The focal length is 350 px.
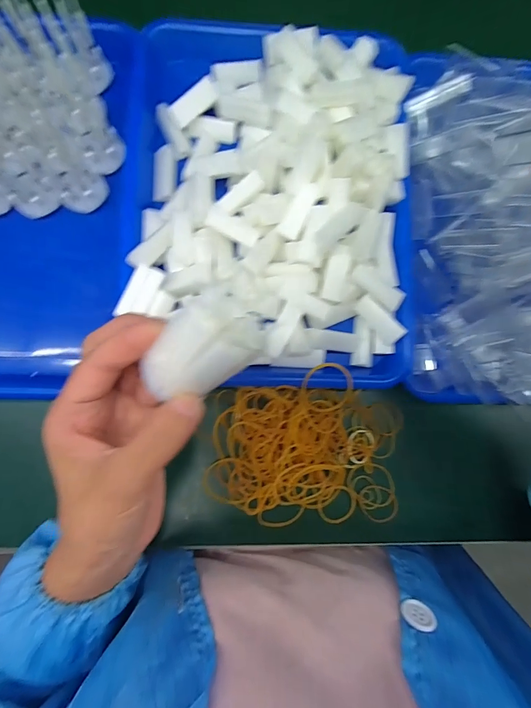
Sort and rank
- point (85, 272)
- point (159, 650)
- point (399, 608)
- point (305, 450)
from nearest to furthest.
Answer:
point (159, 650) < point (399, 608) < point (305, 450) < point (85, 272)

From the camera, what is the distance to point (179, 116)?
31.2 cm

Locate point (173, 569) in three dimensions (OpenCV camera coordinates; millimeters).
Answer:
(-68, 158, 258)

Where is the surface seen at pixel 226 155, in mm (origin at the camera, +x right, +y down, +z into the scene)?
(-33, -172, 303)

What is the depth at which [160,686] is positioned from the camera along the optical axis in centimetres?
17.4

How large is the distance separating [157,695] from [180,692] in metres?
0.01

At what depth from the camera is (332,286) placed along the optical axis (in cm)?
29.2

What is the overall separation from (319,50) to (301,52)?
2.8 centimetres

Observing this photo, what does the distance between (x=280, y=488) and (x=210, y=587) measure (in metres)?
0.09

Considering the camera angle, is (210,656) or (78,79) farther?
(78,79)

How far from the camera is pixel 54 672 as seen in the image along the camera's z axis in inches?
8.67

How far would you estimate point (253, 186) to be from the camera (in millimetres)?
304

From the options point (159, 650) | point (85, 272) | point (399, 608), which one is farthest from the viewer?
point (85, 272)

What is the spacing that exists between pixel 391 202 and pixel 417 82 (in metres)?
0.14

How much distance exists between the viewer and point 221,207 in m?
0.30

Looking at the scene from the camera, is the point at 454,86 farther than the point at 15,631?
Yes

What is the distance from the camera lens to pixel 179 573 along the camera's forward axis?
0.25 m

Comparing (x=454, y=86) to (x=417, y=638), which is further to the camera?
(x=454, y=86)

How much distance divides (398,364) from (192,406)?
201mm

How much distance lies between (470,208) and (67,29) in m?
0.38

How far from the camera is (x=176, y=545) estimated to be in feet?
0.99

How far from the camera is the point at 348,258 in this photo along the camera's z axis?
284 mm

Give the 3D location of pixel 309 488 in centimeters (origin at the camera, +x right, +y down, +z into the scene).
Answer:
(3.9, 11.8, 30.9)
